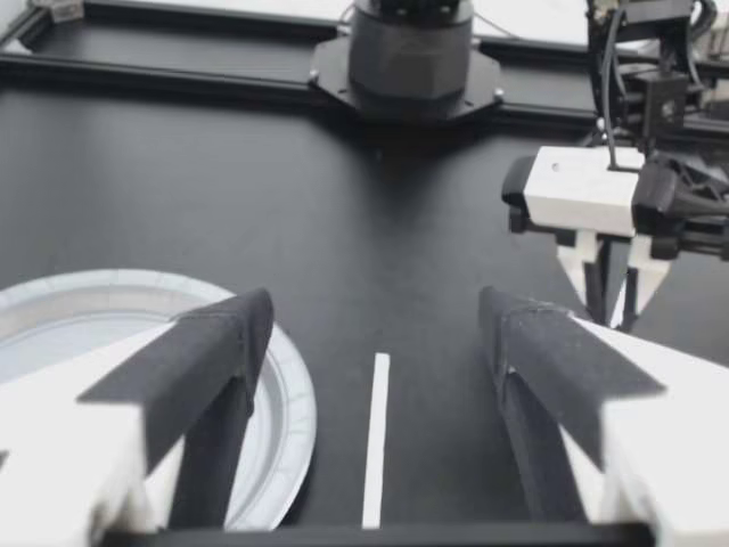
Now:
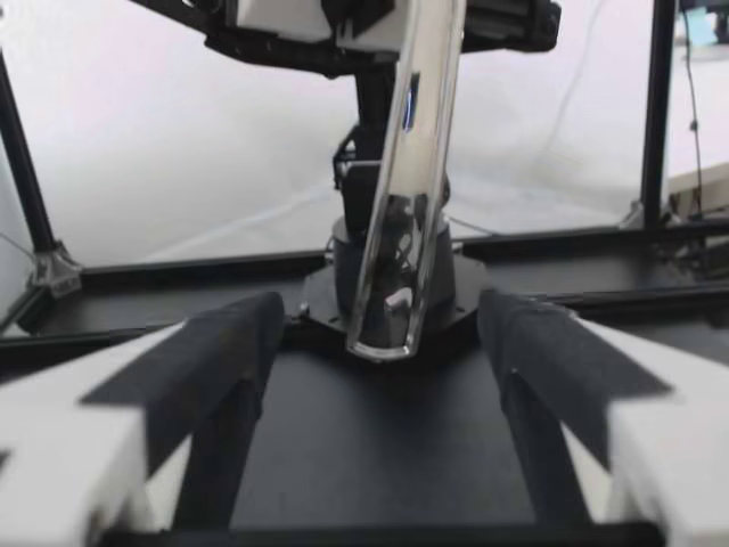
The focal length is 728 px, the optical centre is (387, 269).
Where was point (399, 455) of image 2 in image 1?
[388, 227]
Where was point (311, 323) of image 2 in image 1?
[319, 90]
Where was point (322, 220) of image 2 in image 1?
out of view
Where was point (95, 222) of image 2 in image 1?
out of view
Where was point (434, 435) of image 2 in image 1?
[424, 215]
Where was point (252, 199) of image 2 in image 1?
out of view
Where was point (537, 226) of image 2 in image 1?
[557, 36]
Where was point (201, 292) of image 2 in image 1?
[207, 42]
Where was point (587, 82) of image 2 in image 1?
out of view
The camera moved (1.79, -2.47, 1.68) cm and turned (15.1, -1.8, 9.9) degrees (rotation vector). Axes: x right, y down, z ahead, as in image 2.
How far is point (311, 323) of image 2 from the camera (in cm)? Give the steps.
Match in image 1: (319, 90)
Lens distortion: small
Corrected for the turn = (319, 90) rotated by (-15.1, 1.8, -9.9) degrees = (331, 297)
Parallax in y = 297 - 323 = -26 px
Pixels from centre = 297 - 269 = 28 px
Depth = (focal length * move down - pixels from centre * move ahead) / parallax = (728 * (-2.47) - 28 * 1.68) / (-26) = (-1798.16 - 47.04) / (-26) = -1845.2 / (-26) = 71.0 cm
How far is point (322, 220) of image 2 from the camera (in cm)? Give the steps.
Match in image 1: out of view, so can't triangulate
Depth by eye: about 99.3 cm
